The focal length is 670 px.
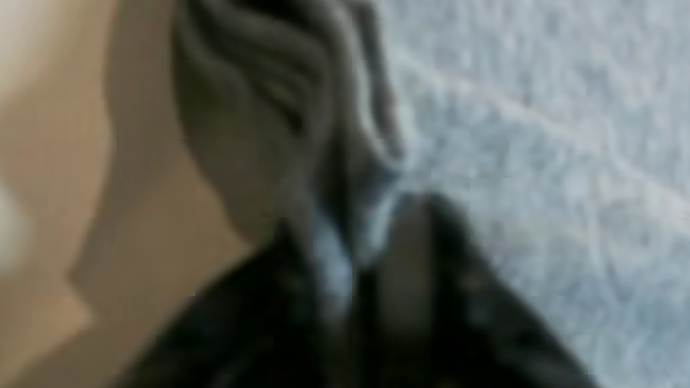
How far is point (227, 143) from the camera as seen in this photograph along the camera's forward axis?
12.1cm

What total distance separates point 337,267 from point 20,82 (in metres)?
0.063

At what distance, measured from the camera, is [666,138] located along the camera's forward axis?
168 millimetres

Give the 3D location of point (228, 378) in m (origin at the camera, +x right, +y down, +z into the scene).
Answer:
(-0.014, 0.022, 0.077)

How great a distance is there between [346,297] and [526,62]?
84 mm

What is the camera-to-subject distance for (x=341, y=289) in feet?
0.323

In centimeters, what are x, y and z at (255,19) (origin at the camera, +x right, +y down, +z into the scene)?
(-1.5, -2.9, 11.9)

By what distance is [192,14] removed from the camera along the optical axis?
0.123m

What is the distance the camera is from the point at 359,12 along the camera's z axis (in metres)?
0.119

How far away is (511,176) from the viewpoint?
0.474ft

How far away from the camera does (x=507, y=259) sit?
5.42 inches

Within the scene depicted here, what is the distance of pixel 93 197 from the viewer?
0.117m

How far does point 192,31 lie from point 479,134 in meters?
0.061

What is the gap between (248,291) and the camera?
0.094 meters

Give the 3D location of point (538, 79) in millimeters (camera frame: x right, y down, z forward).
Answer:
(45, -26, 156)

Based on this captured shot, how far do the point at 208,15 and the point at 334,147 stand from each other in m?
0.035
